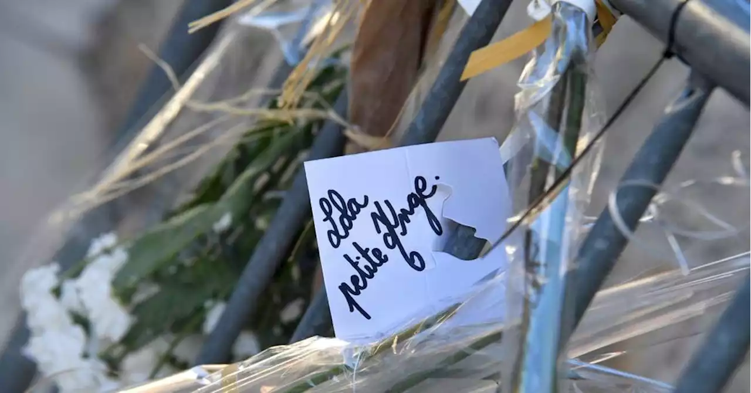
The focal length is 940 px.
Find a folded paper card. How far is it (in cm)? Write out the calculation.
Position in the image: (404, 230)
Endpoints: (329, 304), (494, 141)
Apparent size = √((494 − 329)² + (304 − 141)²) = 232 px
Physical size ≈ 11.4 cm
Depth = focal length × physical size / apparent size = 940 × 11.4 / 232 = 46.2 cm
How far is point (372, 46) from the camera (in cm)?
51.9
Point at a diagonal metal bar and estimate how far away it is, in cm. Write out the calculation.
Position in the image: (270, 249)
Endpoints: (209, 362), (345, 94)
Apparent size = √((345 − 209)² + (362 − 94)²) = 301 px
Physical size ≈ 18.7 cm
Depth = focal length × physical size / apparent size = 940 × 18.7 / 301 = 58.4 cm
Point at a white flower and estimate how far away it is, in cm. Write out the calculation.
Position in the image: (103, 297)
Endpoints: (100, 254), (109, 340)
Apparent size = √((109 − 100)² + (340 − 254)²) = 86 px
Physical size ≈ 5.8 cm
Depth = focal length × physical size / apparent size = 940 × 5.8 / 86 = 63.4 cm
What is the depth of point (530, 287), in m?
0.41
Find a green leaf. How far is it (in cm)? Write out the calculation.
Position in the image: (163, 244)
Endpoints: (112, 283), (214, 206)
Apparent size = √((214 − 112)² + (283 − 206)²) = 128 px
Physical size ≈ 8.6 cm
Depth = focal length × physical size / apparent size = 940 × 8.6 / 128 = 63.2 cm
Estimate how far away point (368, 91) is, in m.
0.54
